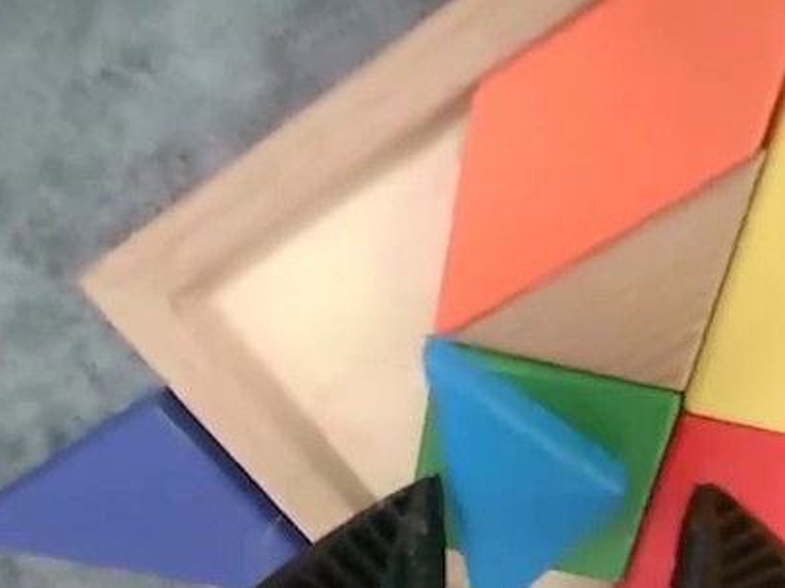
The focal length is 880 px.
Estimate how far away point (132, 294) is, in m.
0.13
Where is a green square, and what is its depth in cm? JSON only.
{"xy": [627, 430], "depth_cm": 12.7}
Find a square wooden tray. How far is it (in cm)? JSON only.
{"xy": [298, 146], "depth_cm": 11.7}
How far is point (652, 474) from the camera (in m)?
0.13
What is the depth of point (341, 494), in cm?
14.8
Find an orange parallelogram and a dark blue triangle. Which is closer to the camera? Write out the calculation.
Orange parallelogram: at (627, 120), depth: about 10.9 cm
Dark blue triangle: at (136, 496), depth: about 14.6 cm
Comparison: 10.9 < 14.6
Answer: orange parallelogram
